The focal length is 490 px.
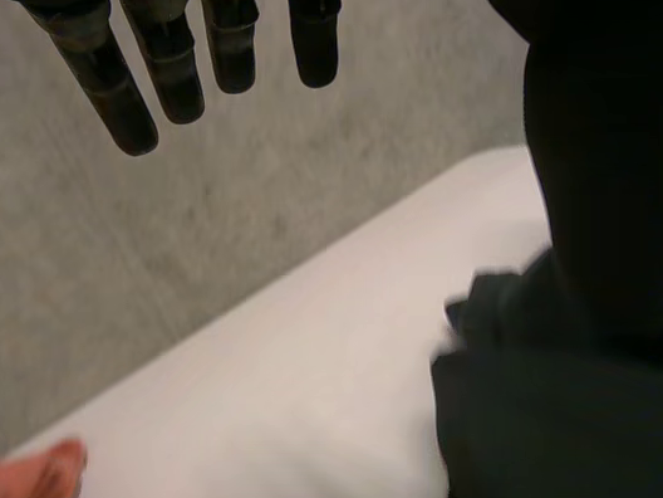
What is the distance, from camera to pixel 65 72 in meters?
0.600

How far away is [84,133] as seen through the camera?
2.015 feet

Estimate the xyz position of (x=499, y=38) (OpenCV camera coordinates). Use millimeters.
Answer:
(335, -420, 990)

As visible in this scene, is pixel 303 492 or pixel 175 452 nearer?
pixel 303 492

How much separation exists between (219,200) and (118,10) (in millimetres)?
271

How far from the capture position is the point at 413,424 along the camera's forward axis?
34.1 centimetres

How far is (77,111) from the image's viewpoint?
60.9 centimetres

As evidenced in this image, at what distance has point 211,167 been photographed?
0.701m

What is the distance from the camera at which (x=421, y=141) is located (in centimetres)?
90.2

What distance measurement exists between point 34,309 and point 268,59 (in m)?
0.468

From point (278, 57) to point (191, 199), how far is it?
25.3 cm

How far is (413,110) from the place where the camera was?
88.8cm

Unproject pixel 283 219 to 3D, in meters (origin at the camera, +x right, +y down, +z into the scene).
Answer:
(-0.075, -0.046, 0.766)

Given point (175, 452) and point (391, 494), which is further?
point (175, 452)

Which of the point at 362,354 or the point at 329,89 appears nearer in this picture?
the point at 362,354

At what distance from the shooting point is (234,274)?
28.68 inches

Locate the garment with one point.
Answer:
(551, 455)

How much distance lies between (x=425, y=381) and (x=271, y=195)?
449 millimetres
